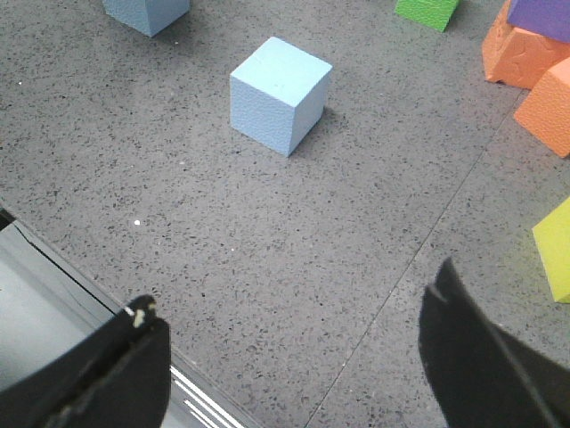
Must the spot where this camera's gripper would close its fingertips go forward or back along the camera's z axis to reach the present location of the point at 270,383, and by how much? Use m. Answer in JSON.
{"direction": "forward", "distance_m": 0.157}

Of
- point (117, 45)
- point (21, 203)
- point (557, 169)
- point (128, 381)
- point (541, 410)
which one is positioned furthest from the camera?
point (117, 45)

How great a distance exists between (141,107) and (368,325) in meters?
0.263

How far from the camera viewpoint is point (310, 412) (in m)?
0.266

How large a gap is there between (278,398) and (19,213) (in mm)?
224

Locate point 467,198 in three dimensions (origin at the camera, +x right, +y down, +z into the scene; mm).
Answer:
(154, -4, 367)

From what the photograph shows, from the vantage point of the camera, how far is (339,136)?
1.283 ft

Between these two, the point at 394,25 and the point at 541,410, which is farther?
the point at 394,25

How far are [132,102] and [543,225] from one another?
355 millimetres

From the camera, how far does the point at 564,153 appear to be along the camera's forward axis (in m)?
0.399

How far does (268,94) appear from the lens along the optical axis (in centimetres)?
32.9

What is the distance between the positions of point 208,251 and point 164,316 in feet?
0.180

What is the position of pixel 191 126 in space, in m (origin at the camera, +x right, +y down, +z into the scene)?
(-0.078, -0.067, 0.382)

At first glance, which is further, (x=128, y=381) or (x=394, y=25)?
(x=394, y=25)

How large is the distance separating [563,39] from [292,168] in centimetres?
27.3

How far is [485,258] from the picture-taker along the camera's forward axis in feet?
1.105

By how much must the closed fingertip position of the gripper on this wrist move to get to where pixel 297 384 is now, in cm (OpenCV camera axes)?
(0.7, 8.0, 15.8)

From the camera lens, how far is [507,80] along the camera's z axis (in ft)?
1.465

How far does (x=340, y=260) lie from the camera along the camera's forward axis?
0.324 m

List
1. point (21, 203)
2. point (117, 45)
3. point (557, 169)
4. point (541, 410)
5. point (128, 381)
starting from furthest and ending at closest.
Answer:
point (117, 45)
point (557, 169)
point (21, 203)
point (128, 381)
point (541, 410)

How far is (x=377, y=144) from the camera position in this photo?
39.0 centimetres

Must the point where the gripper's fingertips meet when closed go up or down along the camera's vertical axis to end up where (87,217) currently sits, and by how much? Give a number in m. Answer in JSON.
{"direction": "up", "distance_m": 0.022}

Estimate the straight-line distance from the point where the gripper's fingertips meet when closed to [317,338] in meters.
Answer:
0.185

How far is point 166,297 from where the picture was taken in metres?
0.297

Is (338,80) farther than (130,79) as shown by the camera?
Yes

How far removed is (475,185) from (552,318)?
4.66 inches

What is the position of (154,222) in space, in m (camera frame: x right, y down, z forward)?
(-0.095, 0.014, 0.326)
